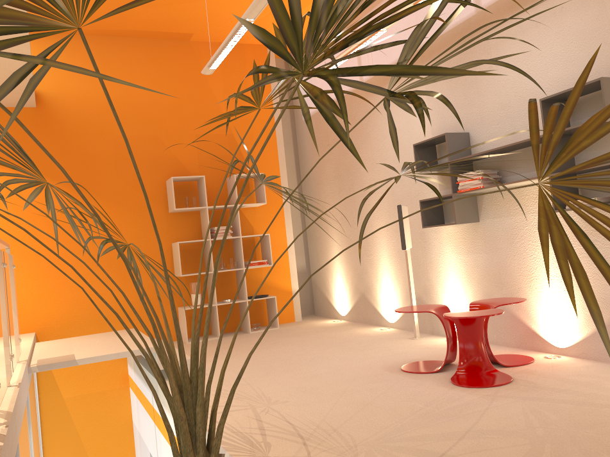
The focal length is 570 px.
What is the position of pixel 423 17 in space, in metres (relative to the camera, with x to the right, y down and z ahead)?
(1.13, -2.01, 5.41)

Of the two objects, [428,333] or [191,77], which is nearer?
[428,333]

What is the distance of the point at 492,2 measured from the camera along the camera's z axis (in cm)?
459

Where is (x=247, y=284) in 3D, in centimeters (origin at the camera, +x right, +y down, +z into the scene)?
(-76, 74, 751)

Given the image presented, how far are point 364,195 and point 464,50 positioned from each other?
191 inches

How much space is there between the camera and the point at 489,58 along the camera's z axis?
4.66m

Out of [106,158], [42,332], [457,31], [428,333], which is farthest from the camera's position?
[106,158]

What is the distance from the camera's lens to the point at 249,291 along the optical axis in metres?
7.52

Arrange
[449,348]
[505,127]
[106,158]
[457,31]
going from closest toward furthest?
[449,348] < [505,127] < [457,31] < [106,158]

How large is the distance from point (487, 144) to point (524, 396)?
2.23m

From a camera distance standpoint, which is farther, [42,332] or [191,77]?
[191,77]

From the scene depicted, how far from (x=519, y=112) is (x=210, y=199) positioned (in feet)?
13.7

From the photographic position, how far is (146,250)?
23.0 feet

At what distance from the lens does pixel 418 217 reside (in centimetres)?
574

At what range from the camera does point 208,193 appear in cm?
739

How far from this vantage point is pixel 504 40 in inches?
177

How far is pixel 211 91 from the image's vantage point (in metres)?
7.51

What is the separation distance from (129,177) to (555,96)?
4993 mm

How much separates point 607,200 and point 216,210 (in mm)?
4887

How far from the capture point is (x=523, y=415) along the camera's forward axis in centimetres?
301

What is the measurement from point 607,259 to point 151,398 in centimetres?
397

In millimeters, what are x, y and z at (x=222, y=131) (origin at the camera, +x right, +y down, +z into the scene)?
(-1091, -1295, 7531)

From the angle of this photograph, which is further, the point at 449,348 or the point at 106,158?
the point at 106,158
